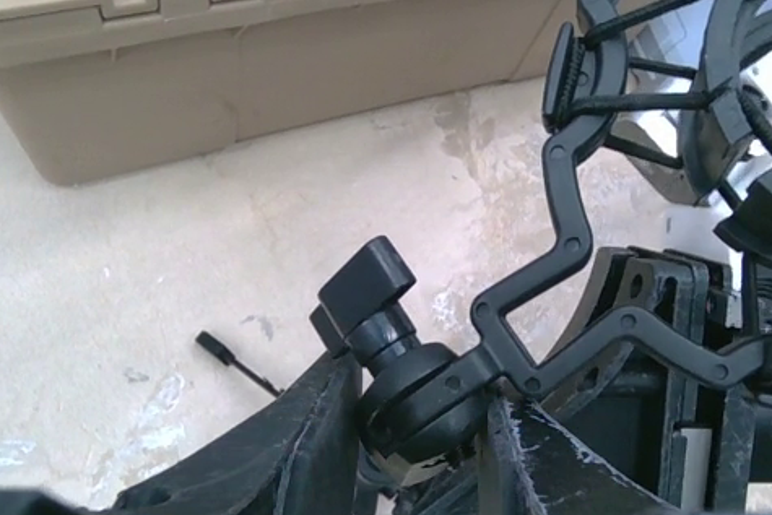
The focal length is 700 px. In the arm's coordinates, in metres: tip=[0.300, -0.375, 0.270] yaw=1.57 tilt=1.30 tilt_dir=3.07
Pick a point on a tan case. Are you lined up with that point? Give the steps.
Tan case: at (187, 0)
Where the gripper would land if lowered vertically: (421, 364)
Error right in the picture ~ -0.076 m
Error up in the picture ~ 0.154 m
Picture right, in the arm's axes = (cos(yaw), sin(yaw)) = (cos(1.57), sin(1.57)) = (0.001, 1.000)
Picture up, in the arm's axes = (-sin(yaw), cos(yaw)) = (-1.000, 0.001)
Move = error right * picture right + error up * picture up = -0.076 * (0.001, 1.000) + 0.154 * (-1.000, 0.001) = (-0.154, -0.076) m
Target = tip + move = (0.300, -0.375) + (-0.154, -0.076) = (0.146, -0.451) m
Length of the move = sqrt((-0.154)**2 + (-0.076)**2) = 0.172 m
Lined up (within 0.02 m)? 0.172 >= 0.02, so no
